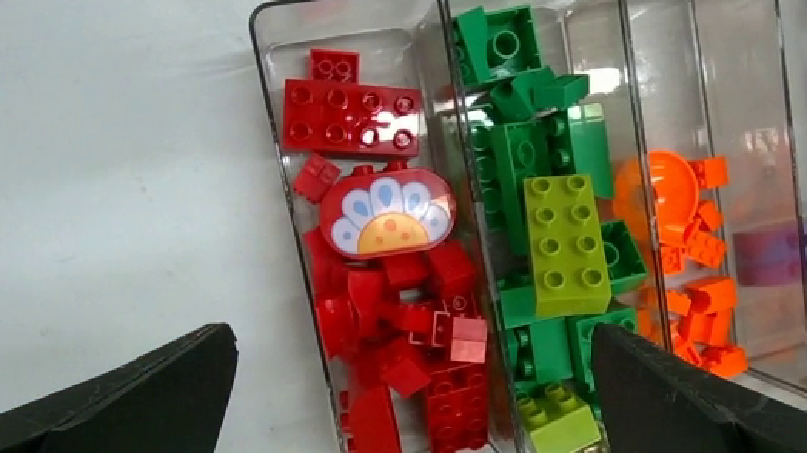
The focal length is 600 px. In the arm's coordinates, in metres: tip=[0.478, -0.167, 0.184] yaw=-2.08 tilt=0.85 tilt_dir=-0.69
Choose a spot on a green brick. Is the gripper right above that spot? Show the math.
Green brick: pixel (567, 253)
Spot straight below the gripper: (360, 290)
Gap right in the image ≈ 0.088 m
Gap up in the image ≈ 0.016 m
Image right, in the arm's axes = (cos(yaw), sin(yaw)) = (cos(-2.08), sin(-2.08)) = (-0.487, -0.873)
Image up, in the arm's axes = (-sin(yaw), cos(yaw)) = (0.873, -0.487)
Move = gap right × image right + gap up × image up = 0.088 × (-0.487, -0.873) + 0.016 × (0.873, -0.487) = (-0.029, -0.085) m
Goal = tip + move = (0.478, -0.167) + (-0.029, -0.085) = (0.449, -0.252) m
Distance to move = √((-0.029)² + (-0.085)²) = 0.090 m
Lined up (within 0.02 m)? 0.090 ≥ 0.02, so no
